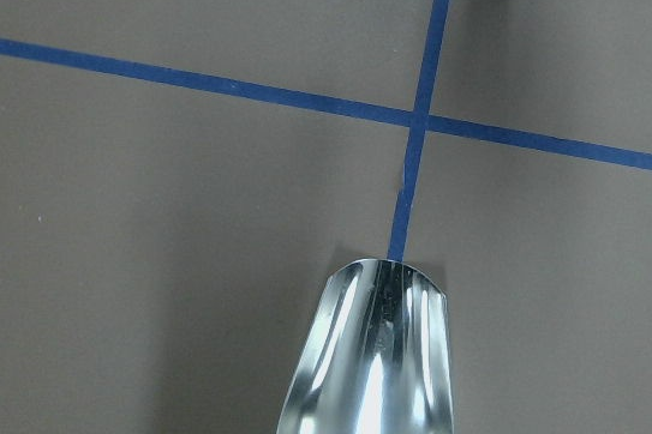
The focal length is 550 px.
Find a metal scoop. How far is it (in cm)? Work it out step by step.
Location: (366, 409)
Opposite edges: (298, 365), (448, 365)
Apparent span = 448 − 298 = 150 px
Physical span ≈ 8.7 cm
Depth = focal length × physical span ÷ apparent span = 550 × 8.7 ÷ 150 = 31.9 cm
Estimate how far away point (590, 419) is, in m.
0.34
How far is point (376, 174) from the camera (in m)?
0.34
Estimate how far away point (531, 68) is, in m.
0.35
